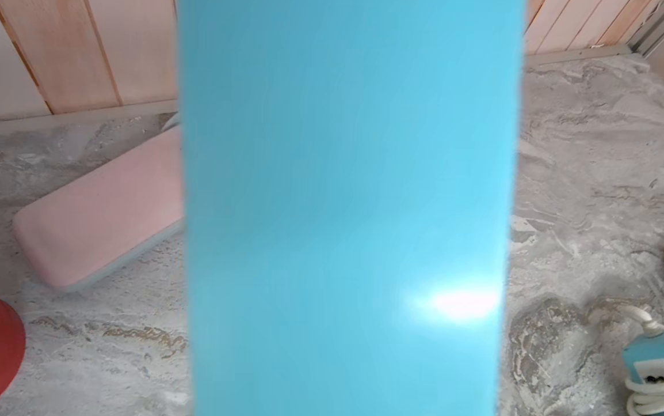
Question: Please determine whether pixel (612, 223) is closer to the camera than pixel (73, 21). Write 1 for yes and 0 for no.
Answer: 0

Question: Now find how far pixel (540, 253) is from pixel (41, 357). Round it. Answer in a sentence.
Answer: I get 46 centimeters.

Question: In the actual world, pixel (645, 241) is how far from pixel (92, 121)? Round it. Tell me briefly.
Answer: 62 centimeters or so.

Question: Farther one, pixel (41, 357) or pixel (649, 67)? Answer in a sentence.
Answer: Pixel (649, 67) is farther.

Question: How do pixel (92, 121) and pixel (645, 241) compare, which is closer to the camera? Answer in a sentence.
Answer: Pixel (92, 121) is closest.

